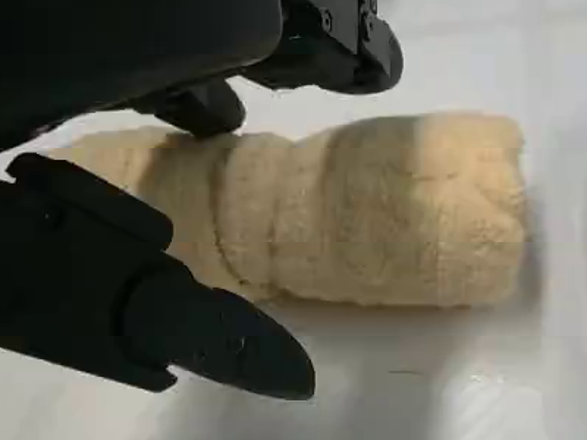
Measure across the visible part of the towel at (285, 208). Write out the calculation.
Physical size ≈ 5.4 cm
Edge pixels: (282, 136), (289, 298)
Apparent size = sqrt((289 - 282)^2 + (298 - 136)^2) = 162 px
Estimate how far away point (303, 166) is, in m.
0.179
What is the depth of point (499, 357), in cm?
17.7
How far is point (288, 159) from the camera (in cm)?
18.2
